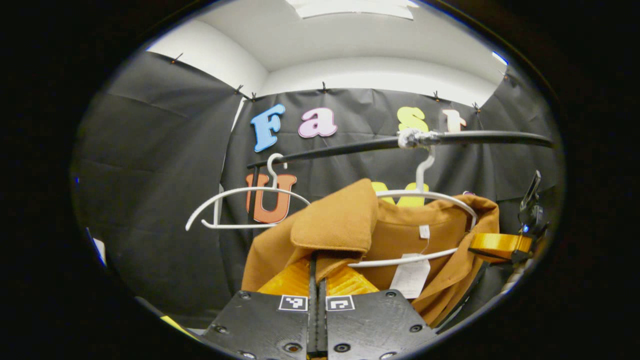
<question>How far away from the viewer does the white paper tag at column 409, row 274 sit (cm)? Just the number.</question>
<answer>14.6</answer>
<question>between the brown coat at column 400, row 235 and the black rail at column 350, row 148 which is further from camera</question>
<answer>black rail</answer>
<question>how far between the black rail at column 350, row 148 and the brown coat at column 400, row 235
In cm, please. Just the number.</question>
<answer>14.4</answer>
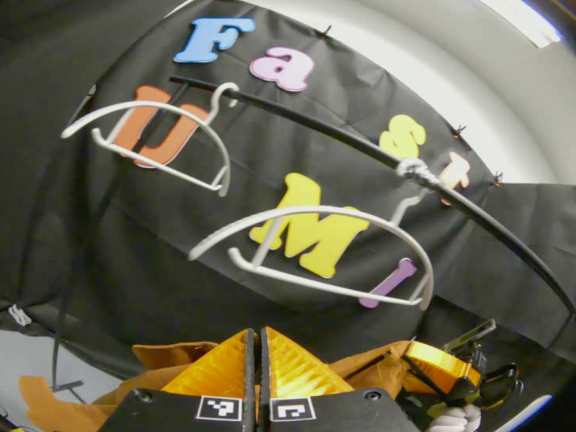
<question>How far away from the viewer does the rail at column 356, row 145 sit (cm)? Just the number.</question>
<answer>27.0</answer>
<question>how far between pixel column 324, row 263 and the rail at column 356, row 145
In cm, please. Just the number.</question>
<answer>57.6</answer>
